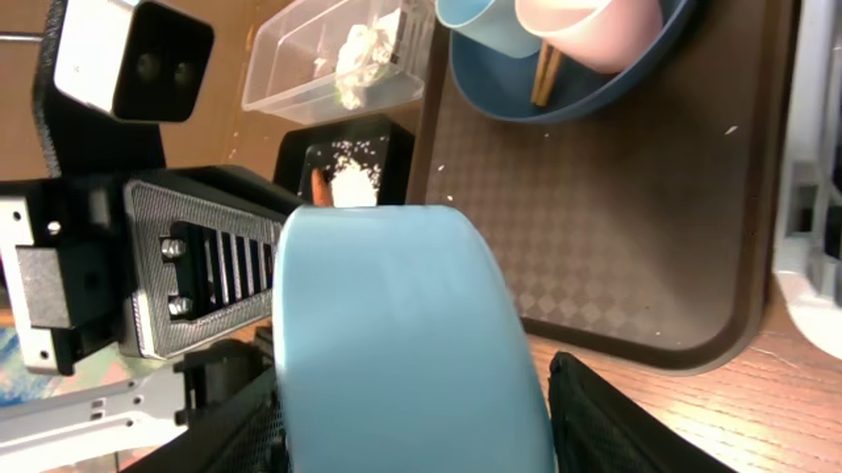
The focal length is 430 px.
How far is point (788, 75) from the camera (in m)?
0.23
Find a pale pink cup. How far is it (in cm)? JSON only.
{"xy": [603, 32], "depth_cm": 25.9}
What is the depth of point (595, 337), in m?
0.30
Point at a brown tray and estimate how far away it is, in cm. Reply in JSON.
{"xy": [615, 201], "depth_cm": 30.3}
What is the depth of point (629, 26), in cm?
26.2
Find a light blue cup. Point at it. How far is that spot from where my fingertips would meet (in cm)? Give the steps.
Where the fingertips would meet: pixel (416, 390), depth ≈ 9.5 cm
Light blue cup: pixel (408, 380), depth ≈ 7.6 cm
Forward = object depth - fingertip depth = 7.6 - 9.5 = -1.9 cm
Right of the fingertips ≈ -0.1 cm
Down from the fingertips ≈ -0.9 cm
Straight-line distance = sqrt(forward^2 + right^2 + down^2) = sqrt((-1.9)^2 + (-0.1)^2 + (-0.9)^2) = 2.1 cm
